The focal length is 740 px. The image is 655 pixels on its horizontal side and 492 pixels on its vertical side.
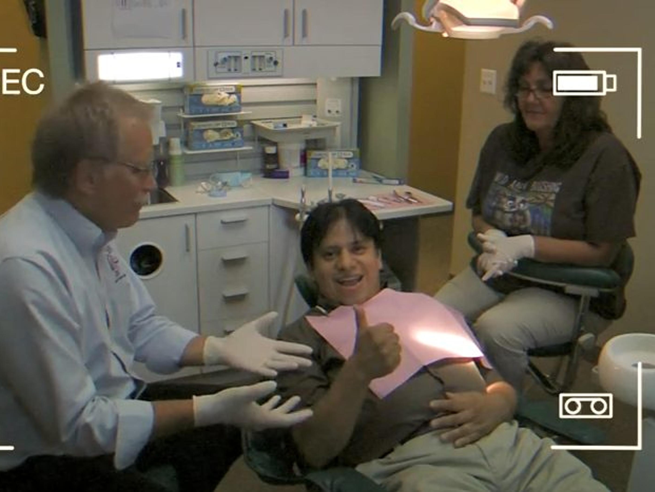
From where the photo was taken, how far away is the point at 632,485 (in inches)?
62.2

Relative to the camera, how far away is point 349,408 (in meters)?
1.28

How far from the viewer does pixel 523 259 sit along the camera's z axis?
1936mm

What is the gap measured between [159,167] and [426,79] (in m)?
2.41

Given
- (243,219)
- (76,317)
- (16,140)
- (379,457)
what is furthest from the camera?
(16,140)

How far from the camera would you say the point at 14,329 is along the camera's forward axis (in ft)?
3.63

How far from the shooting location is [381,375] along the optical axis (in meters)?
1.28

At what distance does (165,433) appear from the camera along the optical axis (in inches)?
49.6

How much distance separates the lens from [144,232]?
2281mm

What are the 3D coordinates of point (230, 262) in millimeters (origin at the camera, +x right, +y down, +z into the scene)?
(-326, 55, 2474)

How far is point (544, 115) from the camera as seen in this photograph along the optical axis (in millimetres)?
1982

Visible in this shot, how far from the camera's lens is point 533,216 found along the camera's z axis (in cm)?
203

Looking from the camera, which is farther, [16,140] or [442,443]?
[16,140]

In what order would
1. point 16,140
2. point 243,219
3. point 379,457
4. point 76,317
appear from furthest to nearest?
point 16,140 > point 243,219 > point 379,457 > point 76,317

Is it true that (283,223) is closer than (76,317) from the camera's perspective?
No

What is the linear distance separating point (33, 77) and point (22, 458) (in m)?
1.81

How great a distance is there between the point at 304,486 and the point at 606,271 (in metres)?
0.90

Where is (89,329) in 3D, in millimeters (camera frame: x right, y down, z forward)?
(-401, 141, 1235)

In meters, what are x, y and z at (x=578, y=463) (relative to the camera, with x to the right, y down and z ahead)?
(0.45, 0.39, 1.36)

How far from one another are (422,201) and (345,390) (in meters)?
1.35

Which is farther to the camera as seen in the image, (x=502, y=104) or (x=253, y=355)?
(x=502, y=104)

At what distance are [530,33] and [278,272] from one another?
135 cm

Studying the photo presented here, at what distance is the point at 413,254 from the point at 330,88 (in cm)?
72
